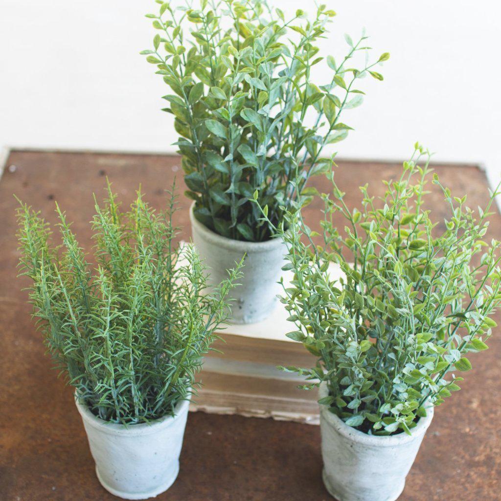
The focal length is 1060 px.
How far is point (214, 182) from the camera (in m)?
0.879
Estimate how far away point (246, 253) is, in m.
0.861
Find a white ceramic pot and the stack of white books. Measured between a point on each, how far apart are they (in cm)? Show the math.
White ceramic pot: pixel (253, 270), depth ≈ 87.9 cm
Stack of white books: pixel (258, 372), depth ≈ 95.0 cm
Offset across the image ≈ 9.2 cm
Depth offset = 95.0 − 87.9 = 7.1 cm
Total distance = √(offset across the image² + depth offset²) = √(9.2² + 7.1²) = 11.6 cm
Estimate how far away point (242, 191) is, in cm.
85.2
